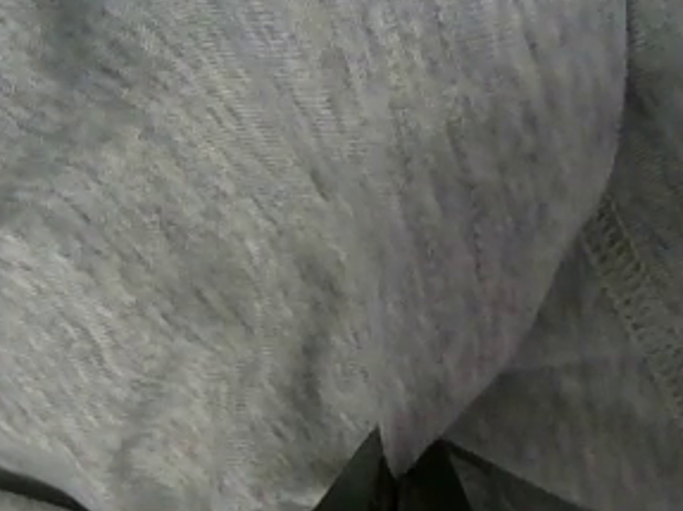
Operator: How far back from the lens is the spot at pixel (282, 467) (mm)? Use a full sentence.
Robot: The distance between the lens and the spot at pixel (282, 467) is 144 mm.
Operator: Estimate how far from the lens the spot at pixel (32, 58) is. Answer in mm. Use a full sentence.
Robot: From the lens, the spot at pixel (32, 58) is about 116 mm away.
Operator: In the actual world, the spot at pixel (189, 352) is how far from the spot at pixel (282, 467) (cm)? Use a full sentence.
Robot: In the real scene, the spot at pixel (189, 352) and the spot at pixel (282, 467) are separated by 2.3 cm, point to point.
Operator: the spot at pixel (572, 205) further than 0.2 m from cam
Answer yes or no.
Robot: no
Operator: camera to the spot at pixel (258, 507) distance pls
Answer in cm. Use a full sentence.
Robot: Seen from the camera, the spot at pixel (258, 507) lies at a depth of 15.0 cm.
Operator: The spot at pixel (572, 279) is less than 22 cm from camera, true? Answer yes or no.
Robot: yes
